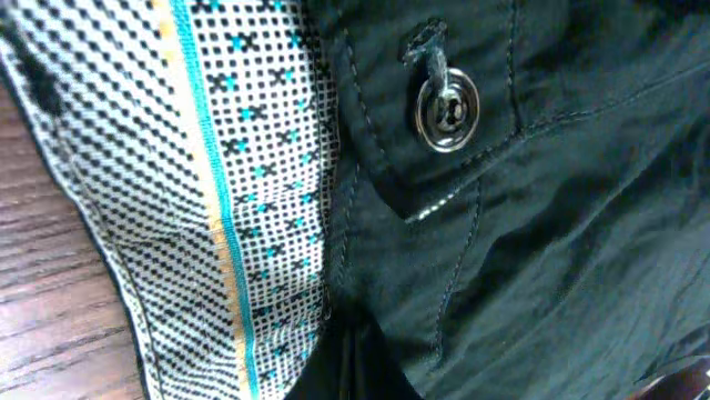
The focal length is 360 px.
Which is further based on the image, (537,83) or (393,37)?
(537,83)

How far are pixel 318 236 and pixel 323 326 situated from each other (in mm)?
26

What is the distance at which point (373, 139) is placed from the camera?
0.077 m

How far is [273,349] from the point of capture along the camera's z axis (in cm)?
8.7

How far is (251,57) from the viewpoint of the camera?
6.0 centimetres

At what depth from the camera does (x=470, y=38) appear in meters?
0.082

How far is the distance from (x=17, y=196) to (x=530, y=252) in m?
0.134

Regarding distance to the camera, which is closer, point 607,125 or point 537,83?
point 537,83

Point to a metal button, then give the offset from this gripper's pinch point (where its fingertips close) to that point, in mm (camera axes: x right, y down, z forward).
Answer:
(446, 111), offset (22, -54, -12)

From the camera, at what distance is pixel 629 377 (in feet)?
0.762

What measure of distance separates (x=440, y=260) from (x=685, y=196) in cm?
15.5

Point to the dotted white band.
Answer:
[190,200]

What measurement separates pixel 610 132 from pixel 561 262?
5.2cm

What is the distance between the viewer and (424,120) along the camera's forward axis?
0.082 meters

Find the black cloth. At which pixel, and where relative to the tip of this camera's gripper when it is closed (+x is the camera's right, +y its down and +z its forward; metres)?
[555,245], offset (0.073, -0.017, 0.036)

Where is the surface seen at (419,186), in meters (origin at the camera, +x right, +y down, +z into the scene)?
(0.015, -0.004, 0.088)

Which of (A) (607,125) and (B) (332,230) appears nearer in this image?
(B) (332,230)

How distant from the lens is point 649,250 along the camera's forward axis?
0.182 m

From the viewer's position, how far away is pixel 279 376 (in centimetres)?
9.1

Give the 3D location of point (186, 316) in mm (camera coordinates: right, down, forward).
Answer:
(-35, 24, 73)
